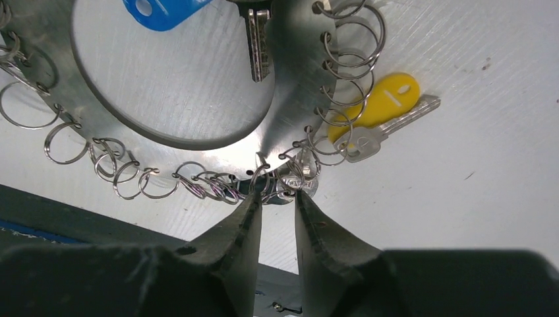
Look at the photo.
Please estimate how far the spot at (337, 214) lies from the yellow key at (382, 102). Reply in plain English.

The spot at (337, 214) and the yellow key at (382, 102) sit about 91 millimeters from each other.

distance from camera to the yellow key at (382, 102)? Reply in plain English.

The distance from the camera to the yellow key at (382, 102) is 133 millimeters.

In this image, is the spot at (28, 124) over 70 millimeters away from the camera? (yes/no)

yes

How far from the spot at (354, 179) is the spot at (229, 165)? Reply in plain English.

The distance from the spot at (229, 165) to the spot at (354, 179) is 75 millimeters.

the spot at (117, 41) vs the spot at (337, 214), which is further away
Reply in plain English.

Comparing how far the spot at (117, 41) and the spot at (337, 214) are from the camera, the farther is the spot at (337, 214).

